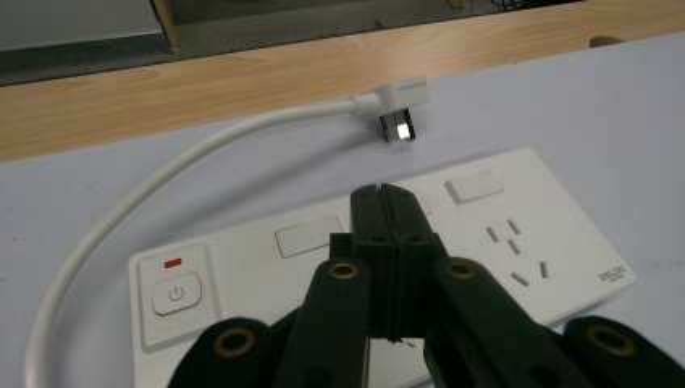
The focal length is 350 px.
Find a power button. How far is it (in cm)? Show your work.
Pixel: (176, 293)
Edge pixels: (171, 279), (181, 310)
Size in pixels = √((181 - 171)² + (310 - 279)²) = 33 px
Real size ≈ 1.3 cm
Distance from the camera = focal length · real size / size in pixels = 350 · 1.3 / 33 = 13.8 cm
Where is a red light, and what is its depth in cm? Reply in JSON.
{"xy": [172, 262], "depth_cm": 14.5}
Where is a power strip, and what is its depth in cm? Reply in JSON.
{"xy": [508, 219], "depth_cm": 17.2}
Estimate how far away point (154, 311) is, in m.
0.134
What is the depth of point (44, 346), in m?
0.136
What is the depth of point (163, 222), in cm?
18.5
